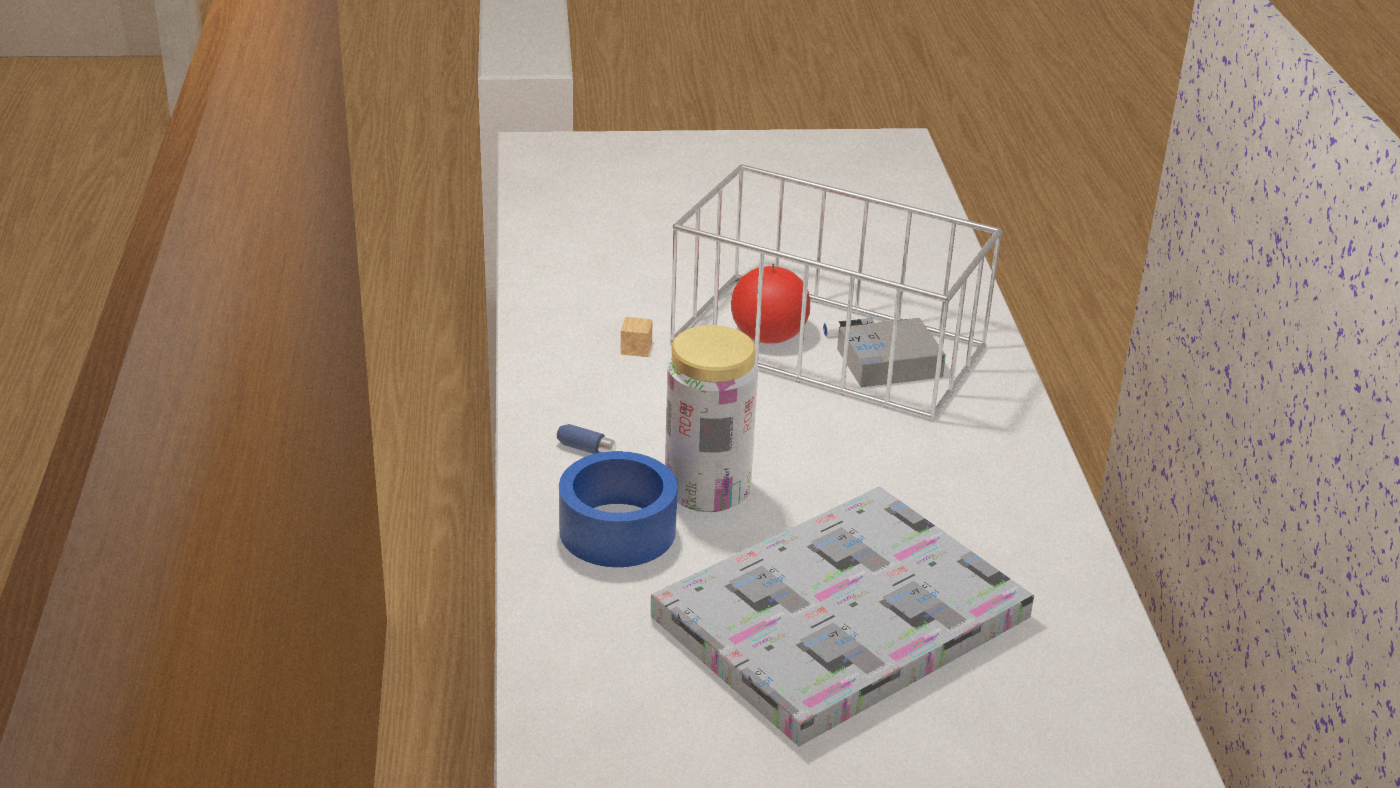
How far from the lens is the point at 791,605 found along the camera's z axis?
1.435 meters

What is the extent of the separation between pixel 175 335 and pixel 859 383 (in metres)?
0.808

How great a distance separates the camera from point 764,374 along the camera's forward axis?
5.775 feet

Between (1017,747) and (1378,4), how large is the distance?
3.995 meters

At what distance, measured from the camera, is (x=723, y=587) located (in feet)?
4.758

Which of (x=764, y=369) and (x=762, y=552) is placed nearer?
(x=762, y=552)

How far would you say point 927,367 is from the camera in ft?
5.753

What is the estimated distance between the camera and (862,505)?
154.8 cm

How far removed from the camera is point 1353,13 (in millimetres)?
4733

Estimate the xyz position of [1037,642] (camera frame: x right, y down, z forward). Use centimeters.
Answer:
(26.8, 19.7, 144.4)

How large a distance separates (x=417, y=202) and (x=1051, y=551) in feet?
7.774

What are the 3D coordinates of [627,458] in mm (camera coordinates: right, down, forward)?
(-62, 55, 1553)

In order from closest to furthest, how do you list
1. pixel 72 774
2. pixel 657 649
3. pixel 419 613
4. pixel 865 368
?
pixel 72 774 < pixel 657 649 < pixel 865 368 < pixel 419 613

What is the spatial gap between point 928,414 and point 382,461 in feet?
4.710

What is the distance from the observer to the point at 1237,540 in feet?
6.883

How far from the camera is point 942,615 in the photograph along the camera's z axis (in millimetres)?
1430
